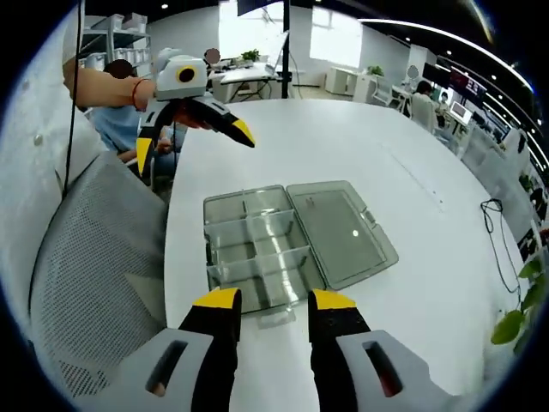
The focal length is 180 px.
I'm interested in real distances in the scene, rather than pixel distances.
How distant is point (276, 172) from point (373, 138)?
384 millimetres

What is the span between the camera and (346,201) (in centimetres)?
27.5

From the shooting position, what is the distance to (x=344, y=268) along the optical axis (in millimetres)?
201

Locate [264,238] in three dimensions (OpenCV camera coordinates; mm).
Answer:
(-15, 40, 255)

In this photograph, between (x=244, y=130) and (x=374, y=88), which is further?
(x=374, y=88)

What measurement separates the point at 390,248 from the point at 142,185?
0.395 m

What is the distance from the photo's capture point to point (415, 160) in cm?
43.9

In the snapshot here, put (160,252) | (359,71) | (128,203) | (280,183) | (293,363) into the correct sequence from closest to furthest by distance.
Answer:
(293,363) < (128,203) < (160,252) < (280,183) < (359,71)

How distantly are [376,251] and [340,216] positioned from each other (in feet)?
0.243

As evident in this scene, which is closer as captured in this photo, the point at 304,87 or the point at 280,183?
the point at 280,183

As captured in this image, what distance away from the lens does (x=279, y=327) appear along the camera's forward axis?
0.580ft

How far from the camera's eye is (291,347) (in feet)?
0.527

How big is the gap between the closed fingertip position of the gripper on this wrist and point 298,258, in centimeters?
8.7

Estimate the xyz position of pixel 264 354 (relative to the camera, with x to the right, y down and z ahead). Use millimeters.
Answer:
(-12, 160, 154)

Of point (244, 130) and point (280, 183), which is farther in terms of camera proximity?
point (280, 183)

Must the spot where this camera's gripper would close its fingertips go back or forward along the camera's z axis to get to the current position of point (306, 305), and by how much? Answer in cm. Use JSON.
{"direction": "forward", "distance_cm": 6.9}

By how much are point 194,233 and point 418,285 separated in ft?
1.173

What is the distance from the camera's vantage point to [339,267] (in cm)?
20.1

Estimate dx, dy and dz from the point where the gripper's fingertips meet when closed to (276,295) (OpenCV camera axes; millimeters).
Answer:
(-2, 41, 76)

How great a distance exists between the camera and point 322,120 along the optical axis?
21.83 inches

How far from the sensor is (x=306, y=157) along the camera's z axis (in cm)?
39.3

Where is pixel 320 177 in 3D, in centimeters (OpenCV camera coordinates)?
(8.9, -6.5, 34.8)

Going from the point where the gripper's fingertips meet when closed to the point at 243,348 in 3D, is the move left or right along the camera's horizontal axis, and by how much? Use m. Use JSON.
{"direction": "left", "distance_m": 0.040}

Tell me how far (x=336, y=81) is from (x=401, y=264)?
4.747 m

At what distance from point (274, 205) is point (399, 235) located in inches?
8.78

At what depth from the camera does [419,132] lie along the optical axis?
648 millimetres

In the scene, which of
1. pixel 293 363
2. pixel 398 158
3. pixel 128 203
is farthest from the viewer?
pixel 398 158
